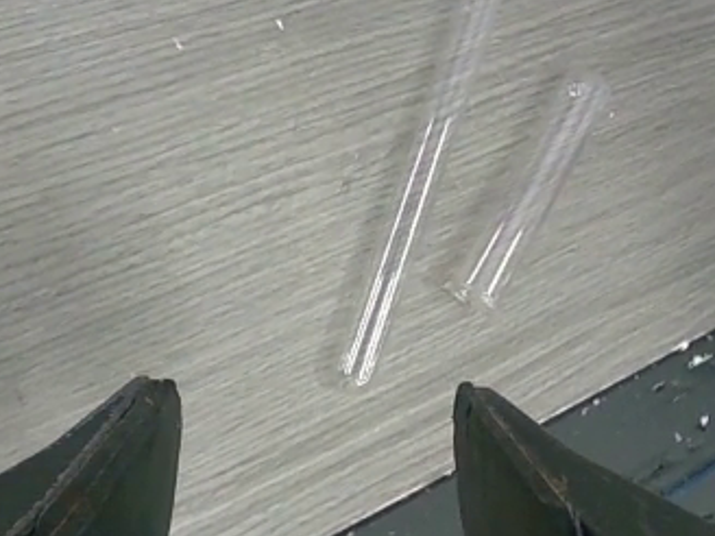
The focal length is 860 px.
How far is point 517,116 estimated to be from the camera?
1.058ft

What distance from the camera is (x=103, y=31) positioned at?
0.821ft

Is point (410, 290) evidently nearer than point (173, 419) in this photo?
No

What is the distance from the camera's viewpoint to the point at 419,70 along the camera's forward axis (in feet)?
0.989

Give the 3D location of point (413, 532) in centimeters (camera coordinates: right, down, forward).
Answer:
(2.1, 9.9, 31.6)

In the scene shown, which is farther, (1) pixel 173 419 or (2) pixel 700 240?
(2) pixel 700 240

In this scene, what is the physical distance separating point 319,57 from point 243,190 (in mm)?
51

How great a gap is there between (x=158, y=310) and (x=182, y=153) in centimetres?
4.9

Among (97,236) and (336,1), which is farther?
(336,1)

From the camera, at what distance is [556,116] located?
0.332 meters

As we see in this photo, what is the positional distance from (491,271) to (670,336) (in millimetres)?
101

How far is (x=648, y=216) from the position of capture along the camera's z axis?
0.359m

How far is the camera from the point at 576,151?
1.108 feet

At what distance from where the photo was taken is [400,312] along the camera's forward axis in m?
0.306

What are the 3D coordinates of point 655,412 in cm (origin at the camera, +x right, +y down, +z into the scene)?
(12.8, 6.3, 37.1)

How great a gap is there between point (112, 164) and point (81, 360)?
0.060 meters

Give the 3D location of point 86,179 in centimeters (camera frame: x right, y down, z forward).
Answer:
(-8.0, -2.6, 25.1)

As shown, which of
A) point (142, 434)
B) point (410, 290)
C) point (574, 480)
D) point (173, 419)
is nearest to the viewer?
point (574, 480)

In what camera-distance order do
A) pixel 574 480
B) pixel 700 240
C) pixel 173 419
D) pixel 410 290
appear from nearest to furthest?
pixel 574 480 < pixel 173 419 < pixel 410 290 < pixel 700 240

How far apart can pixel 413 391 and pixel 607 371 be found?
0.094 metres

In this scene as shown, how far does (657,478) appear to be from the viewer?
37.5cm

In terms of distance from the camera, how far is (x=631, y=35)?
1.135 feet
